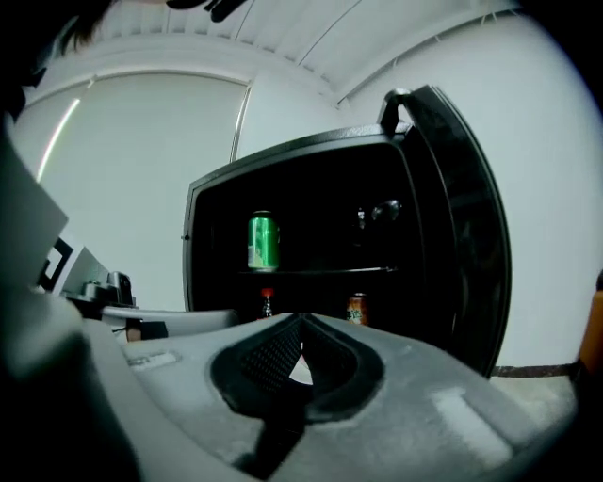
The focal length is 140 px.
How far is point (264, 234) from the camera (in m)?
0.255
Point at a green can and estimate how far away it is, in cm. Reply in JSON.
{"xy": [262, 233], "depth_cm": 25.5}
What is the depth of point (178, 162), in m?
0.615
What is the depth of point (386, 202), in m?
0.154
